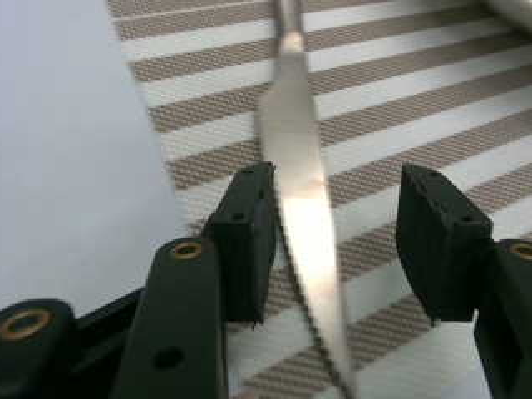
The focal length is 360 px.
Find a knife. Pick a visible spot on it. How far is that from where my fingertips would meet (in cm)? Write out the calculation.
Where the fingertips would meet: pixel (330, 184), depth ≈ 10.8 cm
Knife: pixel (286, 105), depth ≈ 13.3 cm
Ahead = object depth - fingertip depth = 13.3 - 10.8 = 2.5 cm
Right of the fingertips ≈ -1.5 cm
Down from the fingertips ≈ -3.0 cm
Total distance = √(ahead² + right² + down²) = √(2.5² + (-1.5)² + (-3.0)²) = 4.2 cm
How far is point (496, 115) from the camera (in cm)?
15.3
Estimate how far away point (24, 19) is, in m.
0.13
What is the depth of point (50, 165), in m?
0.11
